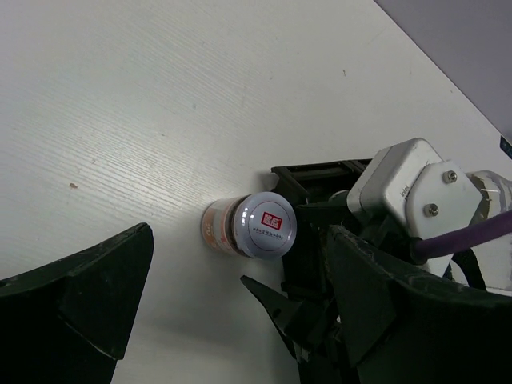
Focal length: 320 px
What's the remaining forward stroke to the red label?
Answer: 7.8 cm
Distance of the white-lidded jar from the gripper fingertips?
Answer: 12.3 cm
so is the red label left of the tool tip or what
(yes/no)
Answer: No
